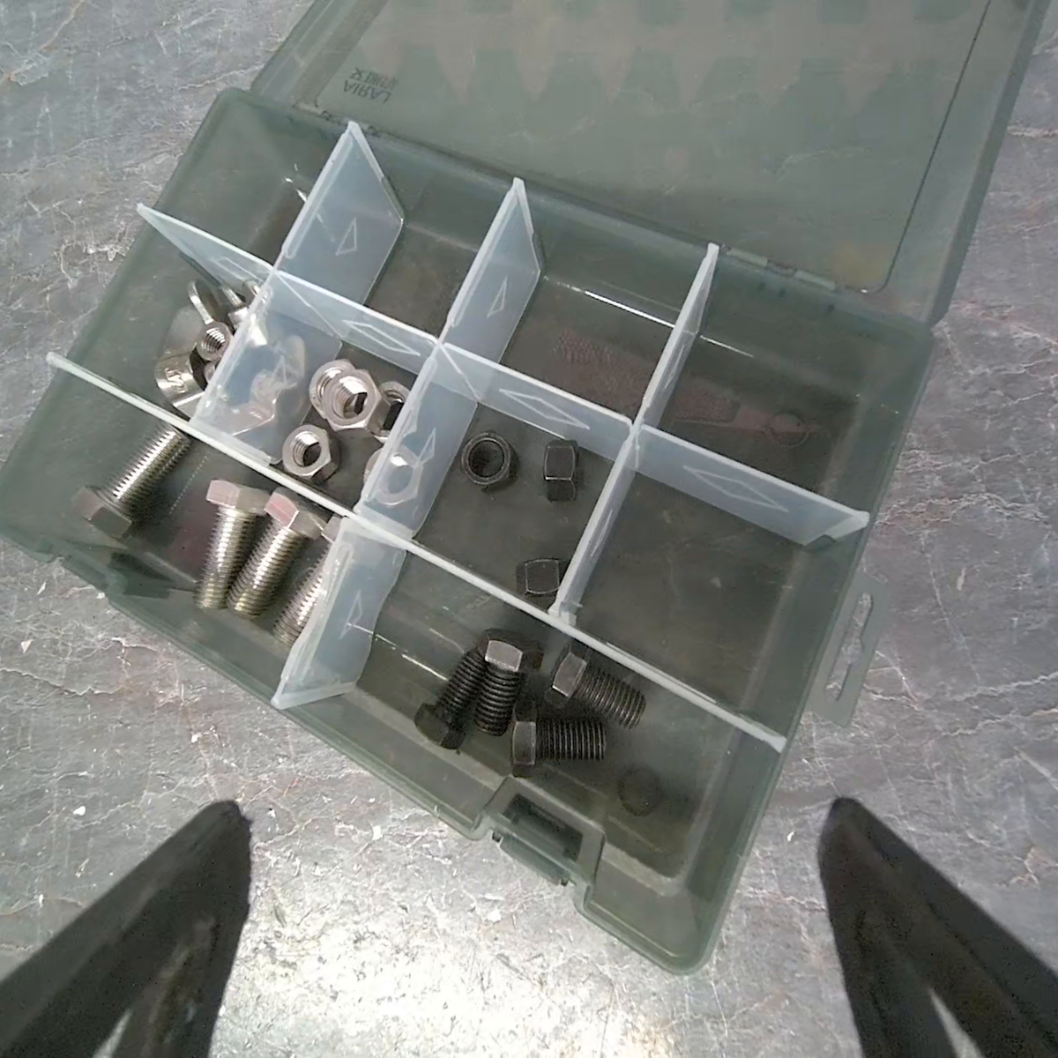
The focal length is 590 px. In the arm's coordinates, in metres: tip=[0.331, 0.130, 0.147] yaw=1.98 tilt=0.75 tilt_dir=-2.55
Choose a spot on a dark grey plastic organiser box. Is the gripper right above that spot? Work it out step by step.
Dark grey plastic organiser box: at (622, 222)
Where the gripper would land: (584, 752)
Gap right in the picture ~ 0.021 m
Gap up in the picture ~ 0.172 m
Picture right, in the arm's axes = (cos(yaw), sin(yaw)) = (cos(1.98), sin(1.98)) = (-0.398, 0.917)
Picture up, in the arm's axes = (-sin(yaw), cos(yaw)) = (-0.917, -0.398)
Move = gap right * picture right + gap up * picture up = 0.021 * (-0.398, 0.917) + 0.172 * (-0.917, -0.398) = (-0.166, -0.049) m
Goal = tip + move = (0.331, 0.130) + (-0.166, -0.049) = (0.165, 0.081) m
Distance to move = sqrt((-0.166)**2 + (-0.049)**2) = 0.173 m
Lined up (within 0.02 m)? 0.173 >= 0.02, so no
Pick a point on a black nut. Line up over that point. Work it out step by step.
Black nut: at (487, 453)
Where the gripper would land: (584, 752)
Gap right in the picture ~ -0.038 m
Gap up in the picture ~ 0.109 m
Picture right, in the arm's axes = (cos(yaw), sin(yaw)) = (cos(1.98), sin(1.98)) = (-0.398, 0.917)
Picture up, in the arm's axes = (-sin(yaw), cos(yaw)) = (-0.917, -0.398)
Move = gap right * picture right + gap up * picture up = -0.038 * (-0.398, 0.917) + 0.109 * (-0.917, -0.398) = (-0.085, -0.078) m
Goal = tip + move = (0.331, 0.130) + (-0.085, -0.078) = (0.246, 0.052) m
Distance to move = sqrt((-0.085)**2 + (-0.078)**2) = 0.115 m
Already lined up (within 0.02 m)? 0.115 >= 0.02, so no
